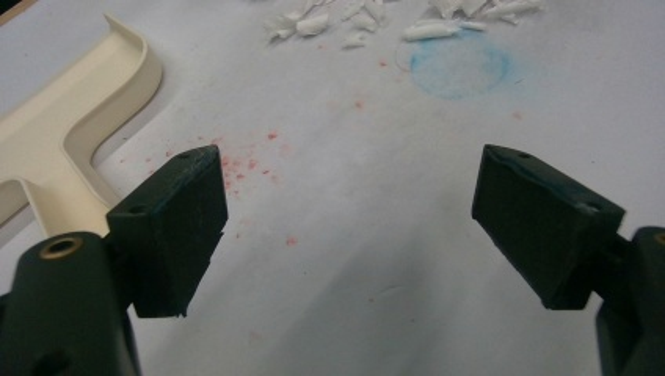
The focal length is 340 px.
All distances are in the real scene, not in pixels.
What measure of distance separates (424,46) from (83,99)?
216mm

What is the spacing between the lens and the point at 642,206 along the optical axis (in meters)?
0.12

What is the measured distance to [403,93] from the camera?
0.534ft

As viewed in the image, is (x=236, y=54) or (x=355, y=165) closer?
(x=355, y=165)

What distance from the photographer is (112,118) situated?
19.1 cm

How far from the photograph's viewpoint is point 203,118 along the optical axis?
0.612 feet

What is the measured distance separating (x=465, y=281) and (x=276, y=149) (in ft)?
0.33

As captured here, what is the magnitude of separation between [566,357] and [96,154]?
234mm

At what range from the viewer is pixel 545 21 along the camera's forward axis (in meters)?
0.17

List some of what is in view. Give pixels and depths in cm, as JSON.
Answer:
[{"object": "dustpan", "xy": [69, 132], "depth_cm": 17.6}, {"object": "scraps", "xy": [430, 32], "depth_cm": 17.6}]

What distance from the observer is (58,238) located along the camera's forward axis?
0.07m

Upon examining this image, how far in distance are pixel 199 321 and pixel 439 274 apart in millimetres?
92

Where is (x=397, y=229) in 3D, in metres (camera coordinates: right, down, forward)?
(0.026, 0.016, 0.130)

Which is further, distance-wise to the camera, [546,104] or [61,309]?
[546,104]

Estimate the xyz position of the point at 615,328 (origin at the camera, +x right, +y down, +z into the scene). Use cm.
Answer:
(5.3, 2.6, 6.3)

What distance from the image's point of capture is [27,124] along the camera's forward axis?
0.22 m

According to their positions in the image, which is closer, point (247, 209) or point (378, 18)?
point (247, 209)

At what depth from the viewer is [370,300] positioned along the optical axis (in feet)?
0.39
